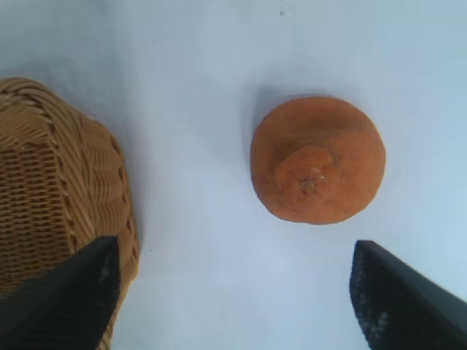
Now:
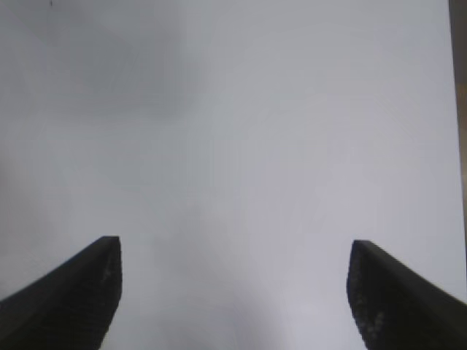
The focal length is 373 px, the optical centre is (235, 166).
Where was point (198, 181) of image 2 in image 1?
[420, 214]
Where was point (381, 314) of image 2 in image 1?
on the gripper
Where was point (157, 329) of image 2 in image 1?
out of view
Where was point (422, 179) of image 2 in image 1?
out of view
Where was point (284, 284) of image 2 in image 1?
out of view
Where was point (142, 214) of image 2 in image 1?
[343, 242]
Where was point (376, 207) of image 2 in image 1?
out of view
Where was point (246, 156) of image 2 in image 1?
out of view
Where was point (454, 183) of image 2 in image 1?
out of view
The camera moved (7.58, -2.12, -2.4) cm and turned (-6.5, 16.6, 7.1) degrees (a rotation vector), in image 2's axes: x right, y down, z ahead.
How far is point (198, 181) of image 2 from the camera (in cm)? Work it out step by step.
Same point in image 1: (420, 214)
Lens distortion: small
Corrected for the turn = (420, 214) rotated by (6.5, -16.6, -7.1) degrees = (300, 154)
Disparity in x = 300 - 198 = 102 px
Pixels from centre = 300 - 235 = 65 px
Depth = (focal length × move right - pixels from centre × move ahead) / disparity = (373 × 7.58 - 65 × (-2.4)) / 102 = (2827.34 - (-156)) / 102 = 2983.34 / 102 = 29.2 cm
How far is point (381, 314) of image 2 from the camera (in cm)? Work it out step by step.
Same point in image 1: it moves with the camera, so can't triangulate
Estimated depth ≈ 10.0 cm
